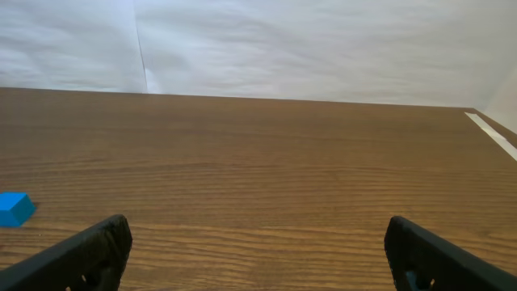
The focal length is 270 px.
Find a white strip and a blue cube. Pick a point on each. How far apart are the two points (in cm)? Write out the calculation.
White strip: pixel (488, 130), depth ≈ 56.9 cm
Blue cube: pixel (14, 208), depth ≈ 28.7 cm
Gap across the image ≈ 77.3 cm
Depth gap = 56.9 - 28.7 = 28.2 cm
Total distance = √(gap across the image² + depth gap²) = √(77.3² + 28.2²) = 82.3 cm
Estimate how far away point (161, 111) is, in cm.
55.2
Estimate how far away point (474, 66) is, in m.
0.603
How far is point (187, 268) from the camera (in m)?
0.267
